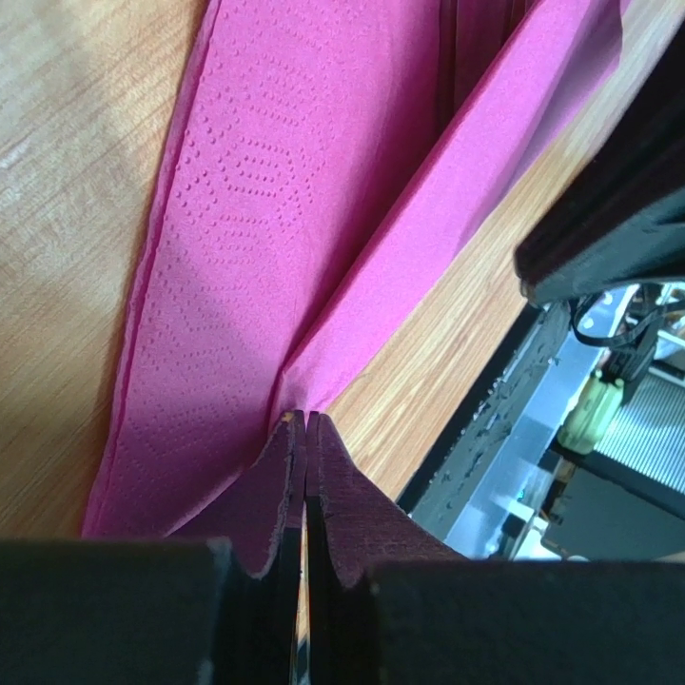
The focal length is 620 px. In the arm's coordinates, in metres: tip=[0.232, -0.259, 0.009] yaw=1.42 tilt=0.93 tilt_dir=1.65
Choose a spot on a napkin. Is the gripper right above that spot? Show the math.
Napkin: at (263, 243)
Going straight down, the gripper lands at: (294, 420)
Gap right in the image ≈ -0.010 m
Gap up in the image ≈ 0.054 m
Image right, in the arm's axes = (cos(yaw), sin(yaw)) = (cos(1.42), sin(1.42)) = (0.150, 0.989)
Image up, in the arm's axes = (-sin(yaw), cos(yaw)) = (-0.989, 0.150)
Move = gap right × image right + gap up × image up = -0.010 × (0.150, 0.989) + 0.054 × (-0.989, 0.150) = (-0.055, -0.002) m
New position = tip + move = (0.232, -0.259) + (-0.055, -0.002) = (0.177, -0.261) m
Length of the move = √((-0.055)² + (-0.002)²) = 0.055 m
Lined up (within 0.02 m)? 0.055 ≥ 0.02, so no
